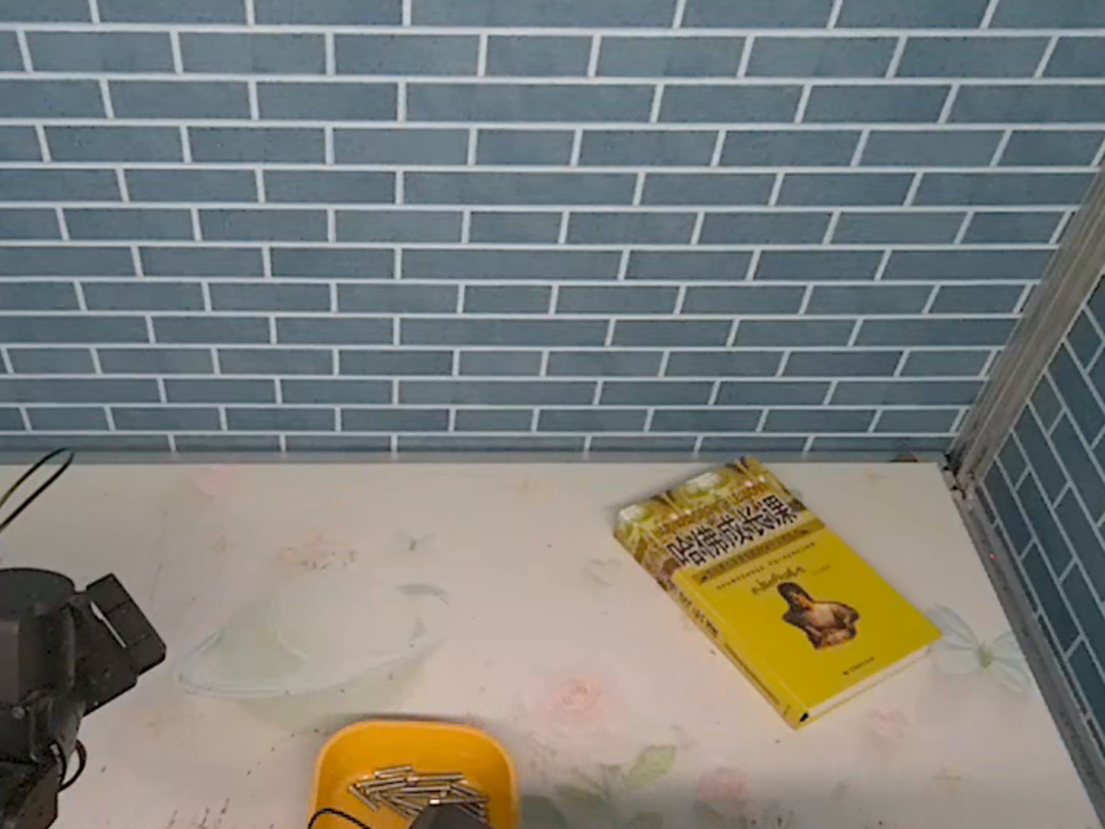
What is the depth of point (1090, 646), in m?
1.08
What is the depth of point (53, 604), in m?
0.61
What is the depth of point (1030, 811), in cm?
97.7
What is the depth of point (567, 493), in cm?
120.7
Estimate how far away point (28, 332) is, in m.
1.14
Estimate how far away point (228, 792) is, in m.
0.97
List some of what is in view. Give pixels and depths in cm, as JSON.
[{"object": "yellow paperback book", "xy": [817, 629], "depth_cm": 105.4}]
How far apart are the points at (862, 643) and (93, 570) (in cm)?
74.3
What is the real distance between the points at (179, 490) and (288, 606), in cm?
20.7
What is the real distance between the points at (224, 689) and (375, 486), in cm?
28.6
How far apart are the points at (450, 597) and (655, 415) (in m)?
0.32
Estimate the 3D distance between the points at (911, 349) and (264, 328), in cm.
66.8
